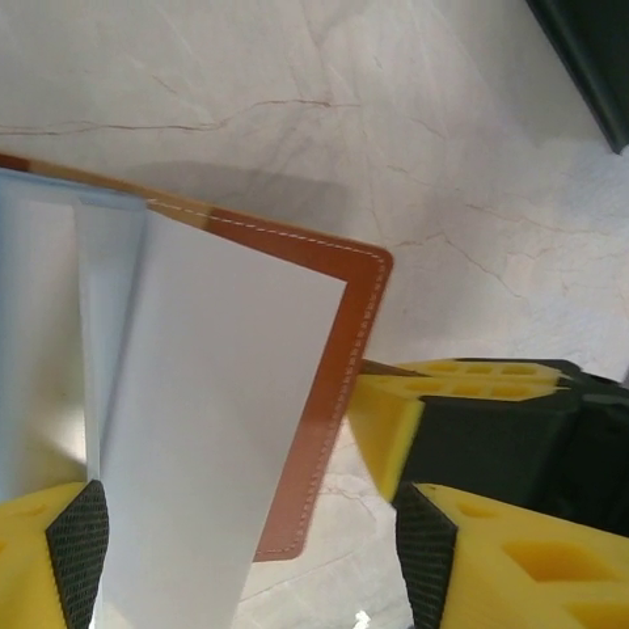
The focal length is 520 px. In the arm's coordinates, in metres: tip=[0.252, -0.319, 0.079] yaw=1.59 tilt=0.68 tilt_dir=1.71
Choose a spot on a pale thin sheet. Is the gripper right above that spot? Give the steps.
Pale thin sheet: pixel (218, 419)
Spot straight below the gripper: (167, 436)
Offset right in the image ≈ 0.007 m
Offset up in the image ≈ 0.006 m
Image right, in the arm's axes = (cos(yaw), sin(yaw)) = (cos(1.59), sin(1.59)) = (-0.019, 1.000)
Image up, in the arm's axes = (-sin(yaw), cos(yaw)) = (-1.000, -0.019)
Move = offset right × image right + offset up × image up = 0.007 × (-0.019, 1.000) + 0.006 × (-1.000, -0.019) = (-0.006, 0.007) m
New position = tip + move = (0.252, -0.319) + (-0.006, 0.007) = (0.246, -0.312) m
Length of the move = √((-0.006)² + 0.007²) = 0.009 m
Lined up (within 0.02 m)? 0.009 < 0.02, so yes
